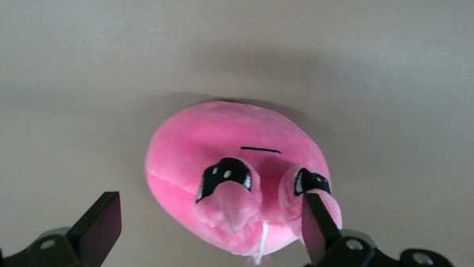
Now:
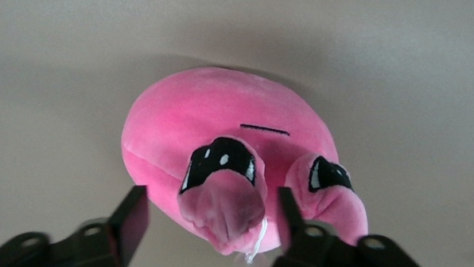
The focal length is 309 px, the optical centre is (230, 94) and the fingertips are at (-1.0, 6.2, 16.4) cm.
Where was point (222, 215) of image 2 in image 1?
[227, 215]
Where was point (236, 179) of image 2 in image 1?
[237, 188]
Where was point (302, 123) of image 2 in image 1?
[291, 142]
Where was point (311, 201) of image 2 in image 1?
[296, 202]
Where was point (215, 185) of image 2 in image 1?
[220, 193]
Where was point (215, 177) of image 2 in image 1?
[220, 187]
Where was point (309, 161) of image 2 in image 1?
[294, 172]
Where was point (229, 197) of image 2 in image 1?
[232, 201]
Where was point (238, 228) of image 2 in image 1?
[239, 223]
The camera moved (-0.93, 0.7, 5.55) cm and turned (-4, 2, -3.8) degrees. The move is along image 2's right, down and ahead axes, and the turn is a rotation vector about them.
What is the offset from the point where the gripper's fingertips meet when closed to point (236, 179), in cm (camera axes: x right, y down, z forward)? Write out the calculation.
In image 1: (237, 188)
Lens distortion: small
With the camera's turn undone = (237, 188) rotated by (4, -2, 3.8) degrees = (221, 165)
Parallax in x = 221 - 236 = -15 px
Pixels from centre = 221 - 230 = -9 px
Depth = (focal length · move right - pixels from centre · move ahead) / parallax = (309 · (-0.93) - (-9) · 5.55) / (-15) = (-287.37 - (-49.95)) / (-15) = -237.42 / (-15) = 15.8 cm
Right of the camera = (x - centre x) · depth / focal length = (236 - 230) · 15.8 / 309 = 0.3 cm
Down from the camera = (y - centre y) · depth / focal length = (179 - 94) · 15.8 / 309 = 4.3 cm
Offset = (right, down, depth) - fingertips = (0.3, 4.3, 15.8) - (-1.0, 6.2, 16.4) = (1.3, -1.9, -0.6) cm
Would closing now pinch that exact spot? no
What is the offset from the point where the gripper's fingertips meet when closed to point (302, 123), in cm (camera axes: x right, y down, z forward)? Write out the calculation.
In image 1: (291, 142)
Lens distortion: small
With the camera's turn undone = (291, 142) rotated by (4, -2, 3.8) degrees = (277, 123)
Parallax in x = 277 - 302 = -25 px
Pixels from centre = 277 - 230 = 47 px
Depth = (focal length · move right - pixels from centre · move ahead) / parallax = (309 · (-0.93) - 47 · 5.55) / (-25) = (-287.37 - 260.85) / (-25) = -548.22 / (-25) = 21.9 cm
Right of the camera = (x - centre x) · depth / focal length = (302 - 230) · 21.9 / 309 = 5.1 cm
Down from the camera = (y - centre y) · depth / focal length = (123 - 94) · 21.9 / 309 = 2.1 cm
Offset = (right, down, depth) - fingertips = (5.1, 2.1, 21.9) - (-1.0, 6.2, 16.4) = (6.1, -4.1, 5.5) cm
Would closing now pinch that exact spot? no
